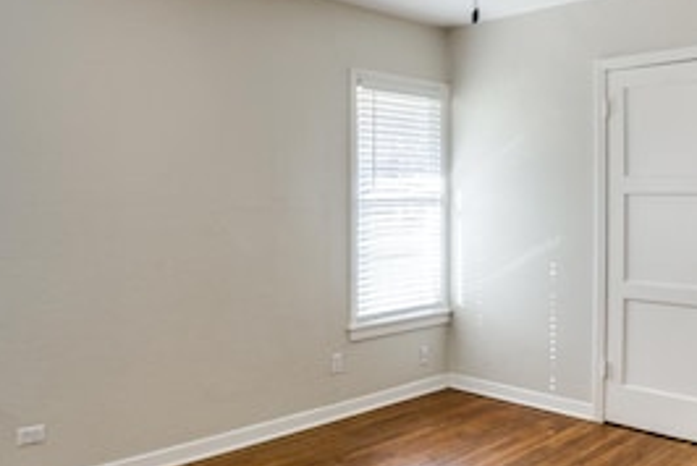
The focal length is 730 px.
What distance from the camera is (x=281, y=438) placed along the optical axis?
4.28 meters

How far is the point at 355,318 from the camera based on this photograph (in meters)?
4.70

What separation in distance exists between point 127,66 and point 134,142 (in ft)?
1.23

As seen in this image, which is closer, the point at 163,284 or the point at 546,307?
the point at 163,284

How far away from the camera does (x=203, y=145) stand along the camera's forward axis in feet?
12.8

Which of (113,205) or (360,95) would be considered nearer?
(113,205)

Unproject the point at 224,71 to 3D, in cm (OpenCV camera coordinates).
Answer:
(-68, -89, 397)

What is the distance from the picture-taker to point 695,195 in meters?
4.07

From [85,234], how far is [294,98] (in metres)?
1.49

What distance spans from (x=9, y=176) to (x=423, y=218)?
2802mm

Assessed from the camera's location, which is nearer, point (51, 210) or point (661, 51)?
point (51, 210)

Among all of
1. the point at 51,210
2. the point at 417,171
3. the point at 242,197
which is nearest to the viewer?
the point at 51,210

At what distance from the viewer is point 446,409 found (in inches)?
190

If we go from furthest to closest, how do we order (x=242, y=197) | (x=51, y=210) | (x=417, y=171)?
(x=417, y=171) > (x=242, y=197) > (x=51, y=210)

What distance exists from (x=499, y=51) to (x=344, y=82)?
3.81 ft

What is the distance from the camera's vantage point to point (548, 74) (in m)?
4.69

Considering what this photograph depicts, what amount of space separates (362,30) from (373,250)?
56.5 inches

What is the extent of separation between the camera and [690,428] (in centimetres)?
417

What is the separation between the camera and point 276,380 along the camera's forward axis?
4.31m

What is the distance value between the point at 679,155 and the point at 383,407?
2.40 metres

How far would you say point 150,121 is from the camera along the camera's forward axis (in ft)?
12.1

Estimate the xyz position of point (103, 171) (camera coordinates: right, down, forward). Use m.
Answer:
(-1.18, -0.31, 3.53)

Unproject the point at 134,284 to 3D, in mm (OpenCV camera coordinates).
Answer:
(-1057, 243, 3676)
